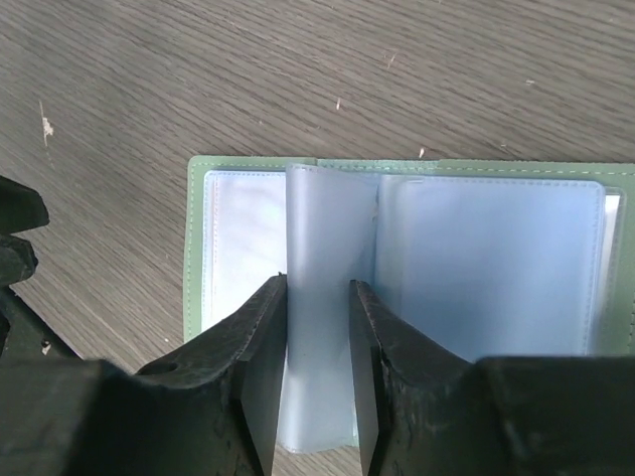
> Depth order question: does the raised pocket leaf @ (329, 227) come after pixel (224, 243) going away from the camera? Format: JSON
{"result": false}
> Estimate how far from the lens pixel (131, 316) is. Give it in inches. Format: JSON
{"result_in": 8.3}
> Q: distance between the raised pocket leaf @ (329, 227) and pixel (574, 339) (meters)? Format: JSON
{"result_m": 0.077}
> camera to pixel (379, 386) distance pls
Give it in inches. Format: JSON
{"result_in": 3.0}
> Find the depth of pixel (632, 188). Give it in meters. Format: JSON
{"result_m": 0.116}
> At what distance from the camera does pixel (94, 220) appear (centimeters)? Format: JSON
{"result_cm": 21.7}
